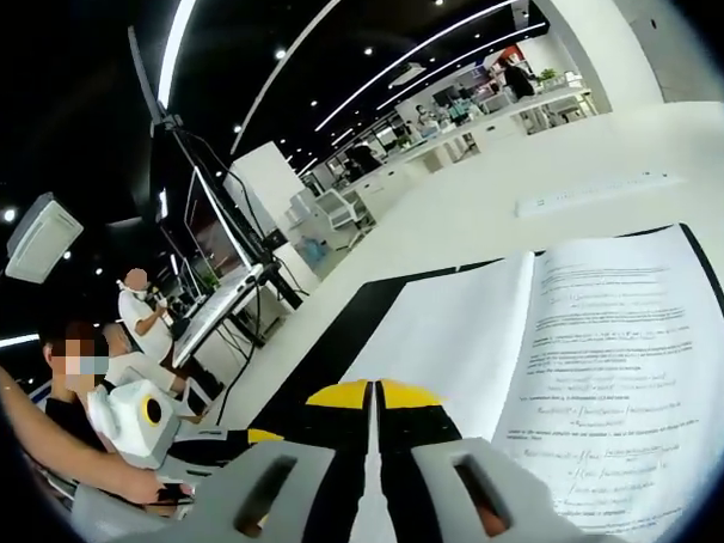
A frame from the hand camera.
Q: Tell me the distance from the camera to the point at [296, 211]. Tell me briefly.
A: Around 387.8cm.
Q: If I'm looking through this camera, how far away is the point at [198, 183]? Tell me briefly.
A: Roughly 41.0cm from the viewpoint.
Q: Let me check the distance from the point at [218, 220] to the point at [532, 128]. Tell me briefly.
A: Approximately 434.0cm.
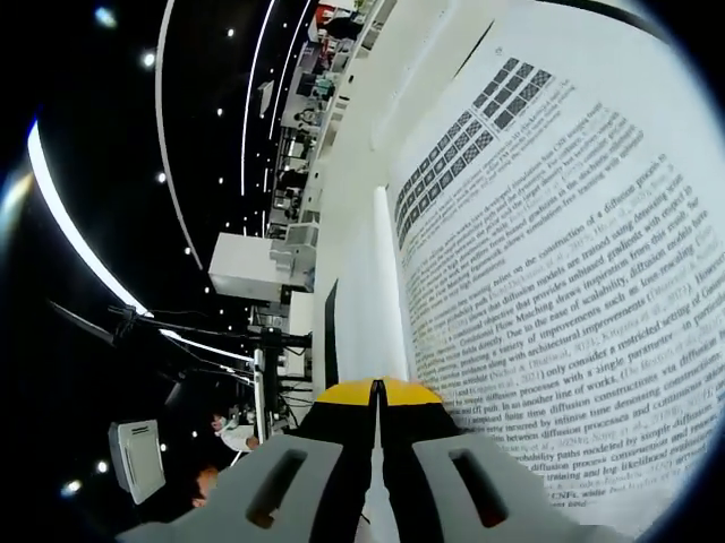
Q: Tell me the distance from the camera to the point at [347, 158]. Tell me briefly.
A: Around 45.8cm.
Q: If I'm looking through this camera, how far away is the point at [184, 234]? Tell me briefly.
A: Roughly 289.2cm from the viewpoint.
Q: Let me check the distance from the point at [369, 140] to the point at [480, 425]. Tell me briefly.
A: Approximately 34.0cm.
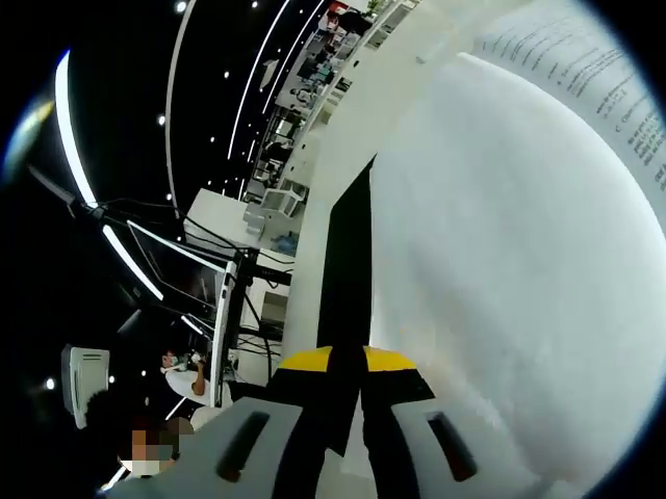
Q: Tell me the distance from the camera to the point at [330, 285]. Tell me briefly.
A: Around 25.9cm.
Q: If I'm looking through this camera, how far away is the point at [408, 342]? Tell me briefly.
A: Roughly 11.8cm from the viewpoint.
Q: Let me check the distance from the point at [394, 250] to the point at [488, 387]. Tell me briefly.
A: Approximately 11.7cm.
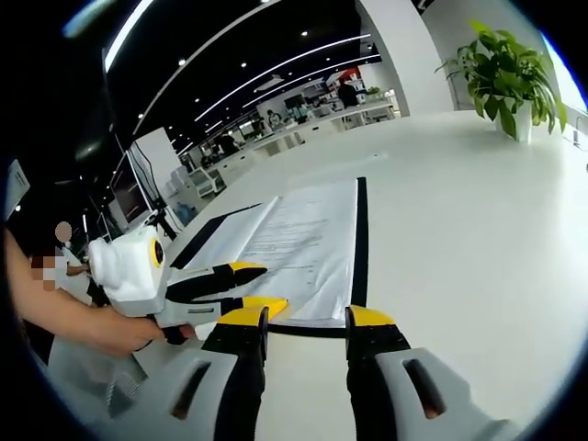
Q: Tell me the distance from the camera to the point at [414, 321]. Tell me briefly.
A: Around 12.8cm.
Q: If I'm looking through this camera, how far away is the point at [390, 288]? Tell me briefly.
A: Roughly 16.5cm from the viewpoint.
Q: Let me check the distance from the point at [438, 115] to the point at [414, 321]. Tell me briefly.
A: Approximately 99.1cm.
